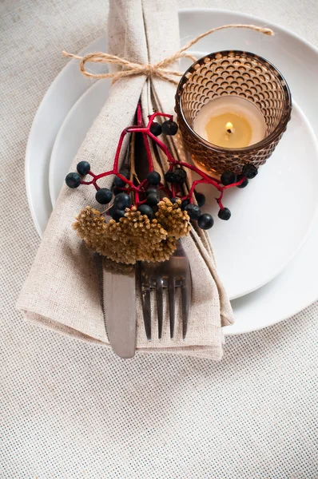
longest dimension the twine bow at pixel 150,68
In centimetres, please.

I'd guess 14.2 cm.

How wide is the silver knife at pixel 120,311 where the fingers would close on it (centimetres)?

About 2.2 cm.

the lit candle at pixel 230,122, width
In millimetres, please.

Just about 53 mm.

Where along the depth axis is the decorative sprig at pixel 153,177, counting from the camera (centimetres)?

47.6 cm.

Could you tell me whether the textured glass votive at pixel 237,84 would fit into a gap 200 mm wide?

yes

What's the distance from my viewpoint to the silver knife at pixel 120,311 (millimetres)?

It's roughly 488 mm from the lens.

